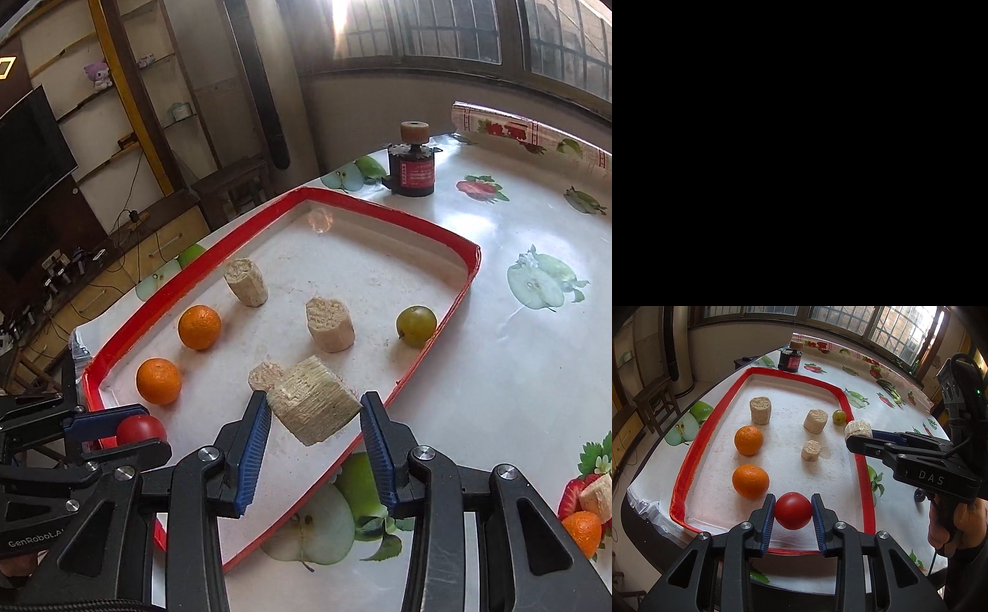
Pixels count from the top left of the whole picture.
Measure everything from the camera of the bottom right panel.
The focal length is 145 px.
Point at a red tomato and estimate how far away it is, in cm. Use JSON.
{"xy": [793, 510], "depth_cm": 10.3}
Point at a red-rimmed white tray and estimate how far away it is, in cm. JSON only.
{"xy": [692, 461], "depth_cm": 13.0}
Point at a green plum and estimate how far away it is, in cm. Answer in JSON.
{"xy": [839, 417], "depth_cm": 23.1}
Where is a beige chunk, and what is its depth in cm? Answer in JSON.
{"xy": [858, 429], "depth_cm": 14.1}
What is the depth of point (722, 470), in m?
0.154
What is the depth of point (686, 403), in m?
1.252
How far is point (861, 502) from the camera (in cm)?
16.6
